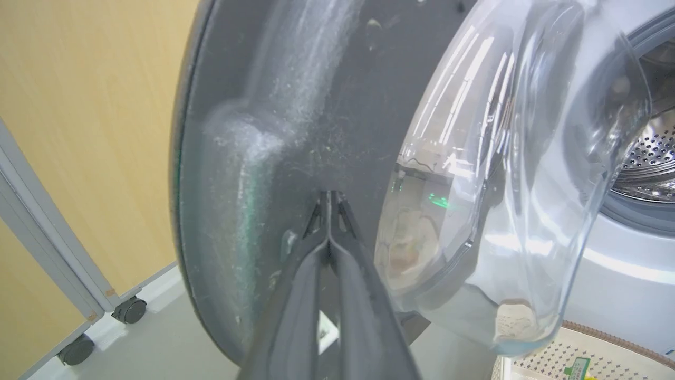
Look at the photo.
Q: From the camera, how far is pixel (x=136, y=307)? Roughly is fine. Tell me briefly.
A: Close to 68 centimetres.
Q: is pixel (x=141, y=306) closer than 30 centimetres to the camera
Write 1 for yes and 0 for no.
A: 0
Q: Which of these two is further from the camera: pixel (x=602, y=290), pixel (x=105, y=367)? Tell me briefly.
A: Pixel (x=105, y=367), I'd say.
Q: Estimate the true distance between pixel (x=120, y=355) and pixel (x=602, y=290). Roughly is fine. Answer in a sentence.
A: It comes to 108 centimetres.
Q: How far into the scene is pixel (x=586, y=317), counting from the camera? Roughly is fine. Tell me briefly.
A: Depth: 48 centimetres.
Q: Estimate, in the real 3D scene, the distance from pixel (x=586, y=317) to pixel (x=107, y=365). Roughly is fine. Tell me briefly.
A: Looks like 108 centimetres.
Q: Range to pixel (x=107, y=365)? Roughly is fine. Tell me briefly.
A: 60 centimetres.
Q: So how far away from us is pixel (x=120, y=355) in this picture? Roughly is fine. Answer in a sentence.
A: The camera is 62 centimetres from pixel (x=120, y=355).
